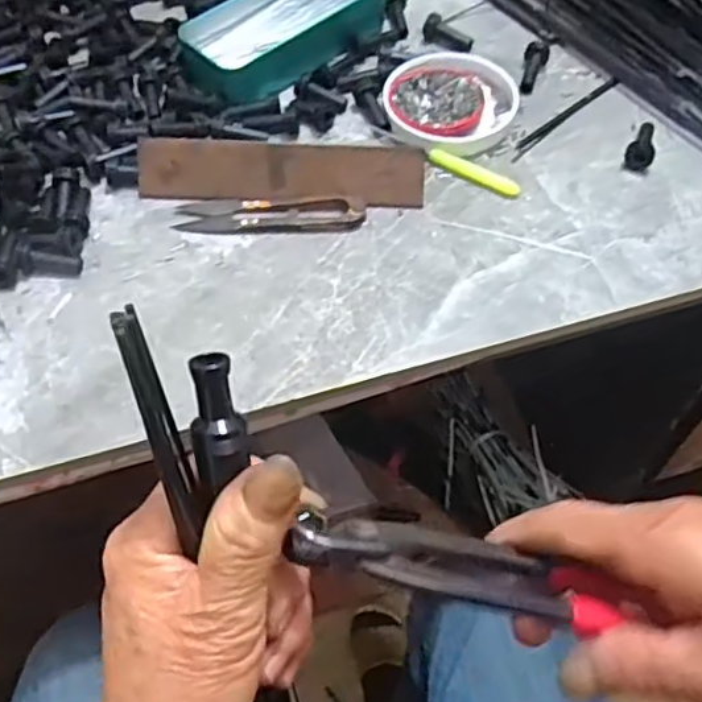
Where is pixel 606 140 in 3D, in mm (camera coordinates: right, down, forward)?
(173, -143, 532)

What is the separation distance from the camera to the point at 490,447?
1222mm

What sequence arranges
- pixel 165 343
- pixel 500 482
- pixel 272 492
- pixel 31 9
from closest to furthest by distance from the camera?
pixel 272 492 → pixel 165 343 → pixel 31 9 → pixel 500 482

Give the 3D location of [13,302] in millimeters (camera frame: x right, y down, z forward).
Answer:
(-198, -28, 449)

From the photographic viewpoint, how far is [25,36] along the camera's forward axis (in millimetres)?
590

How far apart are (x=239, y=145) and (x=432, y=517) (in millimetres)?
861

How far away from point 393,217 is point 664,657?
1.041ft

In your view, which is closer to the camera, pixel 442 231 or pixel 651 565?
pixel 651 565

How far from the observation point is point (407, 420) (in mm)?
1260

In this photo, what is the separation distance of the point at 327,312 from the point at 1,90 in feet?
1.010

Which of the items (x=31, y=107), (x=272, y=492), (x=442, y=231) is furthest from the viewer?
(x=31, y=107)

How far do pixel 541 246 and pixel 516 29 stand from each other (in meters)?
0.210

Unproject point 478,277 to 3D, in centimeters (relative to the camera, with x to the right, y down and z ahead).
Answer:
(7.6, -4.4, 46.4)

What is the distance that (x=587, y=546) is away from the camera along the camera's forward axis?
267 mm

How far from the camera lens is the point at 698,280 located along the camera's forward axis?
46.3cm

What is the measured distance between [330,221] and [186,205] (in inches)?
3.80

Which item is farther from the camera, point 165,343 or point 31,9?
point 31,9

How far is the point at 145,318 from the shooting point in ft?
1.473

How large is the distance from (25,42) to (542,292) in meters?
0.432

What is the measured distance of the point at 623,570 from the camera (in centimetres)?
25.6

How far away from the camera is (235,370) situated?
426 mm

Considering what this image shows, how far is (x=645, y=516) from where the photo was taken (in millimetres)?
257

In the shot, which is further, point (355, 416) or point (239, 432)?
point (355, 416)
